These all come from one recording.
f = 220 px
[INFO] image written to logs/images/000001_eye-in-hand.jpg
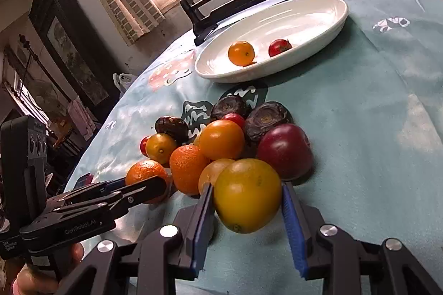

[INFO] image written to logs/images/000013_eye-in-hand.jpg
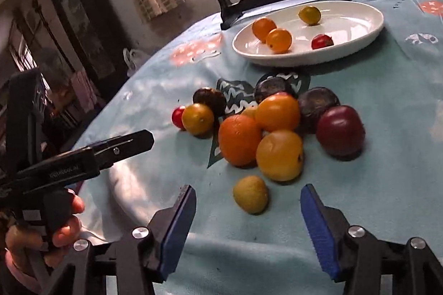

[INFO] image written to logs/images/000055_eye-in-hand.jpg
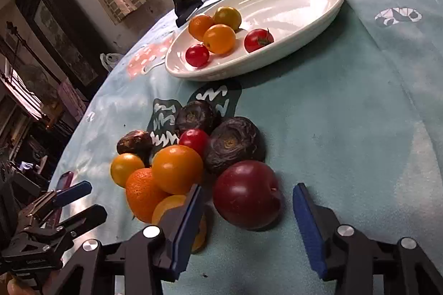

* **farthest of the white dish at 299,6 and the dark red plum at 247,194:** The white dish.
